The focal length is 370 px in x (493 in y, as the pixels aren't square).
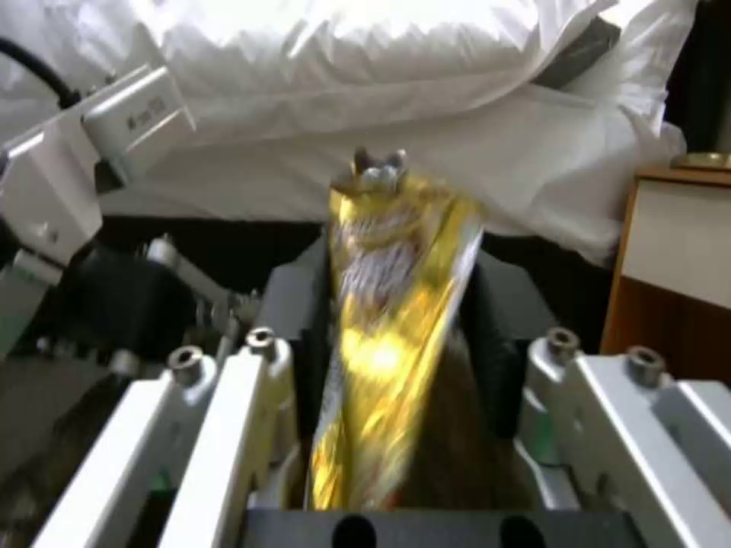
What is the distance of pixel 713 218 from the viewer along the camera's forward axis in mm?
592

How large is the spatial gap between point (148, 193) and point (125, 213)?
3.4 cm

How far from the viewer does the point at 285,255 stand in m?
0.52

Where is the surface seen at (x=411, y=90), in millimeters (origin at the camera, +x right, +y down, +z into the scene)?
(56, -177, 479)

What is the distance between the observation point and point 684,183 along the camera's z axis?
0.63 m

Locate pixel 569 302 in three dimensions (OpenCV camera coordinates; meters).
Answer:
(0.425, 0.048, 0.781)

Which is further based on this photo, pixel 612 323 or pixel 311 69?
pixel 612 323

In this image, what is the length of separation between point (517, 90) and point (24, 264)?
2.066 feet

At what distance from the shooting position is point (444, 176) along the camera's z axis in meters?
0.57

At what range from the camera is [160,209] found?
1.404 feet

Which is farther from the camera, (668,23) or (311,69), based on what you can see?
(668,23)

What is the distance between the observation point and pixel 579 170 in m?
0.66

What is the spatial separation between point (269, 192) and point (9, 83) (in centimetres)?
23.7

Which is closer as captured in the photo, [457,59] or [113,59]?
[113,59]

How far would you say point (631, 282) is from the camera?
0.75m

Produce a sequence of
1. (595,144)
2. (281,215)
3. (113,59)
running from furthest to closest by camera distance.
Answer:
1. (595,144)
2. (281,215)
3. (113,59)

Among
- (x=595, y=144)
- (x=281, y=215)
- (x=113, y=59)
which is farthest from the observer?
(x=595, y=144)

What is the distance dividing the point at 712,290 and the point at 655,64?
0.41m

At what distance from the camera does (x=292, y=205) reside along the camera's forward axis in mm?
474

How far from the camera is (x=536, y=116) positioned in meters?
0.62

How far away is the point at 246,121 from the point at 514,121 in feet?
1.39

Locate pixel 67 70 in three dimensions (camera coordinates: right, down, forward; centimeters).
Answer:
(-26.8, -13.5, 32.4)

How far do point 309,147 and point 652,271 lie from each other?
64.1 cm
